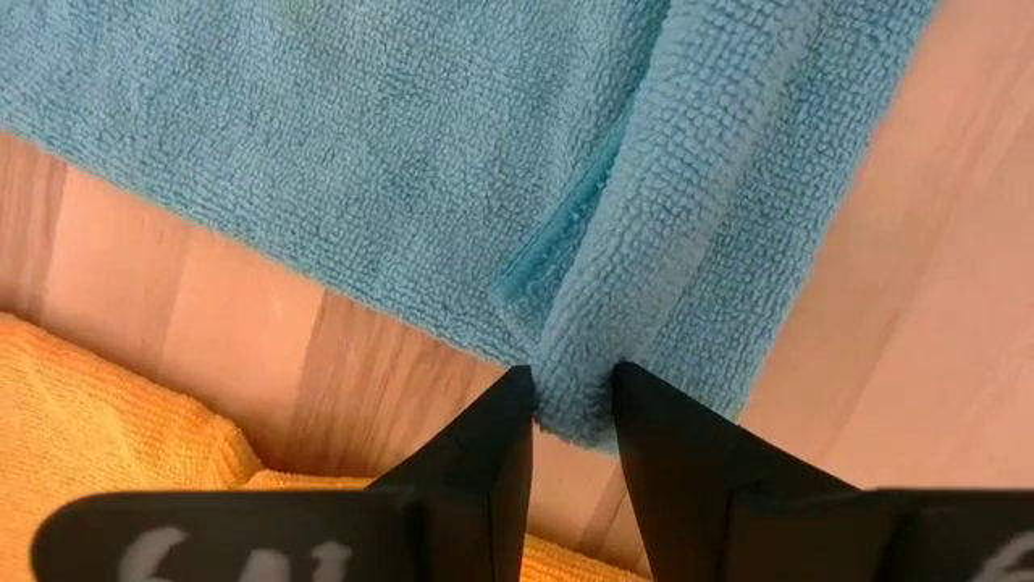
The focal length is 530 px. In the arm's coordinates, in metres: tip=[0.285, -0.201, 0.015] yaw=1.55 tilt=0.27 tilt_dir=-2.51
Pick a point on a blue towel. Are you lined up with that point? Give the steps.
Blue towel: pixel (551, 170)
Spot straight below the gripper: (569, 386)
Error right in the picture ≈ -0.005 m
Error up in the picture ≈ 0.046 m
Picture right, in the arm's axes = (cos(yaw), sin(yaw)) = (cos(1.55), sin(1.55)) = (0.021, 1.000)
Picture up, in the arm's axes = (-sin(yaw), cos(yaw)) = (-1.000, 0.021)
Move = error right × picture right + error up × picture up = -0.005 × (0.021, 1.000) + 0.046 × (-1.000, 0.021) = (-0.046, -0.004) m
Target = tip + move = (0.285, -0.201) + (-0.046, -0.004) = (0.239, -0.205) m
Length of the move = √((-0.046)² + (-0.004)²) = 0.046 m
Lined up (within 0.02 m)? 0.046 ≥ 0.02, so no
